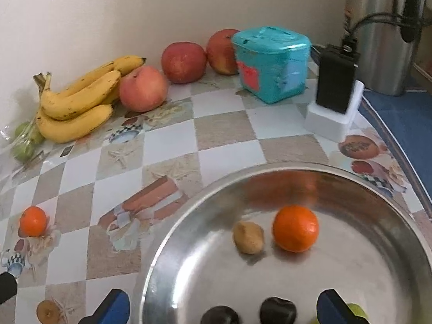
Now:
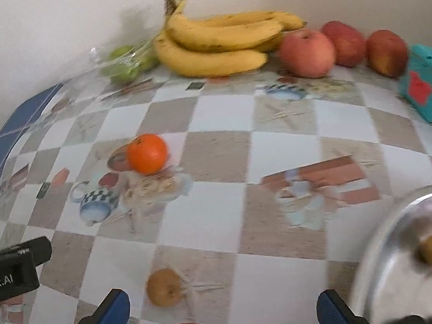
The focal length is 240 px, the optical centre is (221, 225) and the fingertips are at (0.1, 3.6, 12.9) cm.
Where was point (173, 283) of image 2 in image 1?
[47, 308]
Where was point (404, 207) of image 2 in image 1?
[191, 207]
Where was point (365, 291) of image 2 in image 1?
[161, 294]
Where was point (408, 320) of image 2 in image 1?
[209, 314]
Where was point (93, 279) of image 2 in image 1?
[19, 318]
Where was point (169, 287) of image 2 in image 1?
[45, 311]
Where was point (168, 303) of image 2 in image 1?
[49, 322]
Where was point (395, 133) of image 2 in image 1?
[221, 132]
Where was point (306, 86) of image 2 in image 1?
[143, 121]
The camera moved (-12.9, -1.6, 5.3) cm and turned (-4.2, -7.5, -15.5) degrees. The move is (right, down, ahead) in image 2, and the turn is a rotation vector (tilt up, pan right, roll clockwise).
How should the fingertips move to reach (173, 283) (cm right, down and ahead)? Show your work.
In image 1: (47, 308)
Lens distortion: too large to triangulate
Depth by eye: about 15.5 cm
Right of the camera: about -3.2 cm
Down from the camera: about 3.9 cm
Offset = (right, down, depth) - fingertips = (-3.2, 3.9, 15.5) - (0.1, 3.6, 12.9) = (-3.3, 0.3, 2.6) cm
Is that point where the fingertips would close? no
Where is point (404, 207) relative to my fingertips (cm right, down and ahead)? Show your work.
In image 1: (191, 207)
Lens distortion: too large to triangulate
Depth by eye: about 13.4 cm
Right of the camera: about 13.1 cm
Down from the camera: about -1.3 cm
Offset = (right, down, depth) - fingertips = (13.1, -1.3, 13.4) - (0.1, 3.6, 12.9) = (13.0, -4.9, 0.5) cm
Is that point where the fingertips would close? no
